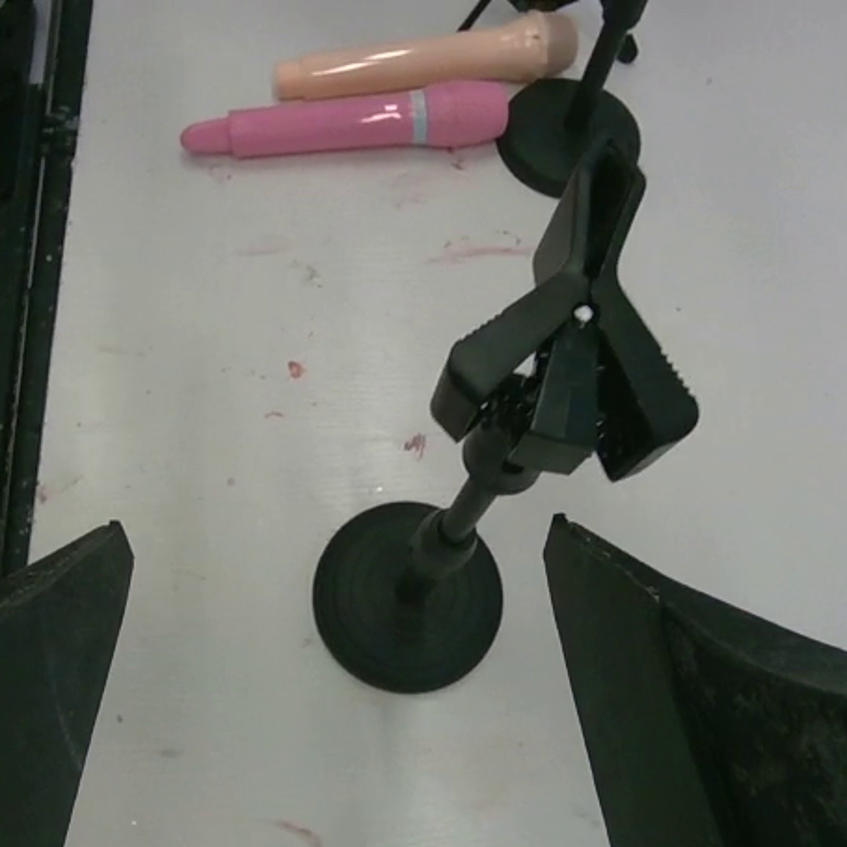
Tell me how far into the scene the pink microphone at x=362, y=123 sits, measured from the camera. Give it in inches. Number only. 20.6
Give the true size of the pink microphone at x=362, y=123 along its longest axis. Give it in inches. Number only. 9.3
